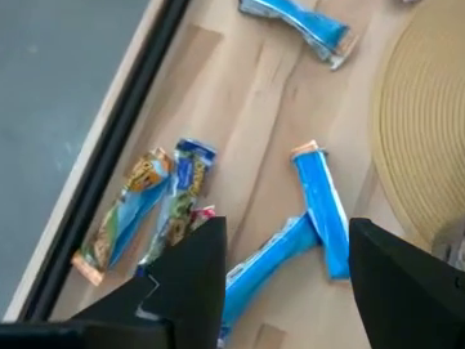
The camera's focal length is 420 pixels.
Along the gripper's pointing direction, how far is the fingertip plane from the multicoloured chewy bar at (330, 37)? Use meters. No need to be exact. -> 0.32 m
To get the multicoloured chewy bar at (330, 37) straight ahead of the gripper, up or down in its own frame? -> up
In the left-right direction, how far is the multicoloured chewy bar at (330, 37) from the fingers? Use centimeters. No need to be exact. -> 7 cm right
